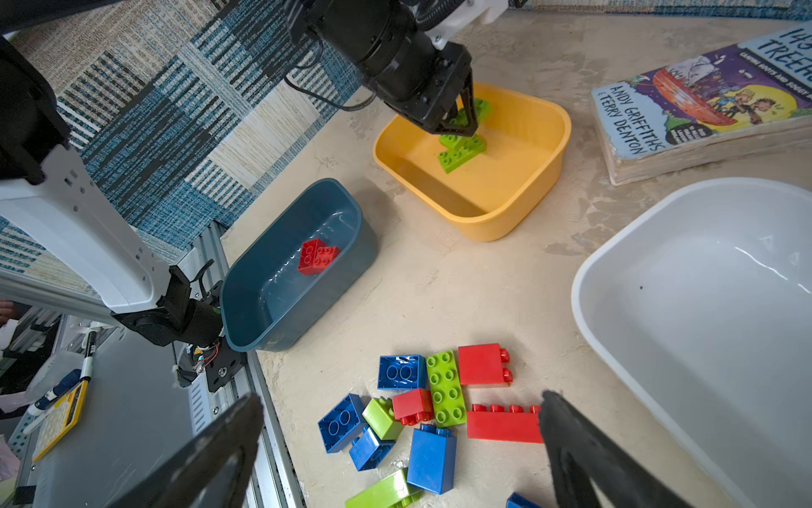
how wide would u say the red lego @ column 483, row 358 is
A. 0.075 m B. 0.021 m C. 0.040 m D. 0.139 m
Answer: C. 0.040 m
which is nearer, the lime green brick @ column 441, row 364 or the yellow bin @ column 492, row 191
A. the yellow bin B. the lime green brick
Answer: B. the lime green brick
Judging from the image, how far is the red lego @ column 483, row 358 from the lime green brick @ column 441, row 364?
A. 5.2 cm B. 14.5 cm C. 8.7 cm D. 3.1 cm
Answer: A. 5.2 cm
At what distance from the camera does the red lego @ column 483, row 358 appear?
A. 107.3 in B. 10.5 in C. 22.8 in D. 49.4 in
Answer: B. 10.5 in
